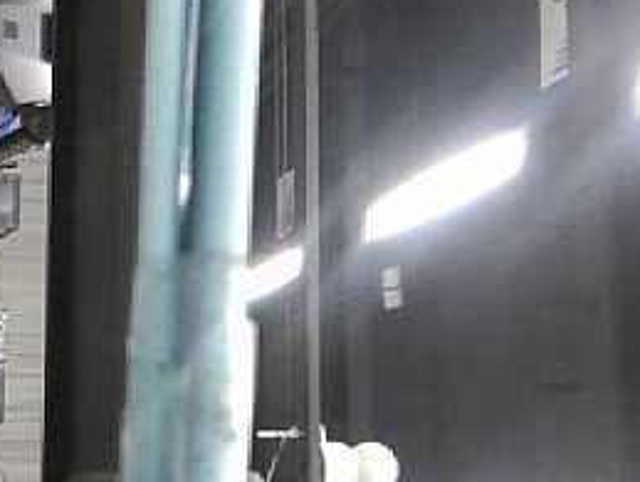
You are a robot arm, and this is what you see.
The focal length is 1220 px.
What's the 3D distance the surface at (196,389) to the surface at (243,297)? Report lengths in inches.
About 0.4 in apart.
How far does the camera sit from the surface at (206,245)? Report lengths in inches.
Around 4.1 in.
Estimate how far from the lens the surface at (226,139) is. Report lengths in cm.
It's 10.8 cm away.
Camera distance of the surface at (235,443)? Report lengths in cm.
The surface at (235,443) sits about 10.3 cm away.
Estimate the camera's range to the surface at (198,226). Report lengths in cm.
10.6 cm, roughly.
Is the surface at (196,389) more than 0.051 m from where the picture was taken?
Yes.
